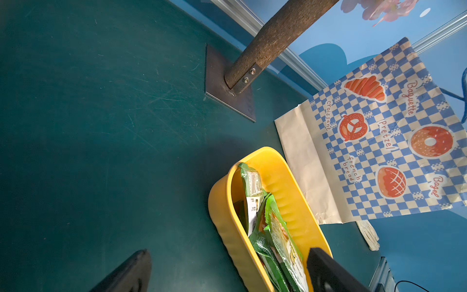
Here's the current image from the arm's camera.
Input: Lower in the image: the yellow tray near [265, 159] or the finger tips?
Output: In the image, the finger tips appear lower than the yellow tray near [265, 159].
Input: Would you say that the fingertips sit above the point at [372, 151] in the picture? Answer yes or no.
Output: No.
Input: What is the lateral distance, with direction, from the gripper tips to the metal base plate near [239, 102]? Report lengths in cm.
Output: Something like 1.9 centimetres to the right.
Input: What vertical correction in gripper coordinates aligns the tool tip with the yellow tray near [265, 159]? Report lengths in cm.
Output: You'd move 4.2 centimetres down.
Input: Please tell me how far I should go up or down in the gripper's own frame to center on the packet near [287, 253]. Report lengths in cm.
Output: You'd move 10.3 centimetres down.
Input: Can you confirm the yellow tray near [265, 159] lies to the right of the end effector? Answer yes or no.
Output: Yes
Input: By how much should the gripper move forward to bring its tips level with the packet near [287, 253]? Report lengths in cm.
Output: Approx. 6.6 centimetres.
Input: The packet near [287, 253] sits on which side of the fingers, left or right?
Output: The answer is right.
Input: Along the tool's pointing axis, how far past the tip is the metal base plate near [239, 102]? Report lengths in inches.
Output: Roughly 11.8 inches.
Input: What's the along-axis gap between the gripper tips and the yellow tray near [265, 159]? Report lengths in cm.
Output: About 17.8 centimetres along the axis.
